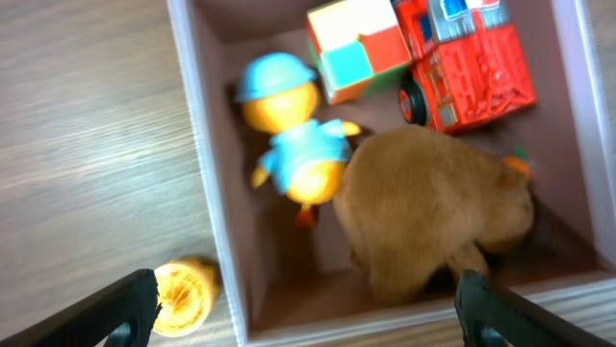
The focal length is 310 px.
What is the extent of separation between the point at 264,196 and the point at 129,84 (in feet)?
0.456

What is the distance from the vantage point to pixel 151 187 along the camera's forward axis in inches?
9.64

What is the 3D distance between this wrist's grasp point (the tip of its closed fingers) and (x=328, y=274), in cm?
15.0

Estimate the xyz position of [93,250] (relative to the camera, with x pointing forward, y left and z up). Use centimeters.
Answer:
(24.6, 17.1, -6.0)

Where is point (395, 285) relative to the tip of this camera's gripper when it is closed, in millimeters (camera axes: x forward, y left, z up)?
(76, -48, -27)

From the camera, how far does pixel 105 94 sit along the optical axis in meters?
0.245

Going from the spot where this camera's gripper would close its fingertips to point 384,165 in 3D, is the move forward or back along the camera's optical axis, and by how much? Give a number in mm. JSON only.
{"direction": "forward", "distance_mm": 80}

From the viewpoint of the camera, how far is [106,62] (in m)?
0.245

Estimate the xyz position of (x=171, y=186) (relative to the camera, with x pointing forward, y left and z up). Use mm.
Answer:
(245, 108, -10)

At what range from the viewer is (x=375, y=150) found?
18.1 centimetres

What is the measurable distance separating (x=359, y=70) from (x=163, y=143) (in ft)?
0.524

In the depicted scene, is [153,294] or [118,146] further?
[118,146]

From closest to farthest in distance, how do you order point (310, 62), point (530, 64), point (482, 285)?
1. point (482, 285)
2. point (530, 64)
3. point (310, 62)

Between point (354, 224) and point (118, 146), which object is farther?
point (118, 146)

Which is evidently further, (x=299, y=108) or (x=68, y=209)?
(x=68, y=209)

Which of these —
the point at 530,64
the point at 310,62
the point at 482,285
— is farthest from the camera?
the point at 310,62

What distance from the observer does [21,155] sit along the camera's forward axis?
0.247m

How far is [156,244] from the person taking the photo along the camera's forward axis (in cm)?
24.5

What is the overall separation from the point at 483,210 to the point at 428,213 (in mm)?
33

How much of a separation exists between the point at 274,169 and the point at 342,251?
0.085 meters

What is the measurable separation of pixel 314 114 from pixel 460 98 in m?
0.103

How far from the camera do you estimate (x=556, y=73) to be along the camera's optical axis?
0.528 ft

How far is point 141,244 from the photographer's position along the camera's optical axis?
24.5 cm

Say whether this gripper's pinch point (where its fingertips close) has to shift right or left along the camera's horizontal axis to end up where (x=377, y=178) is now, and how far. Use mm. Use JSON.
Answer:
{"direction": "right", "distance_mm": 39}

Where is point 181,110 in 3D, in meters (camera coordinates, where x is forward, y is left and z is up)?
(0.244, 0.100, 0.050)

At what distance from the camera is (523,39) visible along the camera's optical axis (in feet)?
0.564

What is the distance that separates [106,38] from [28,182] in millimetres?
131
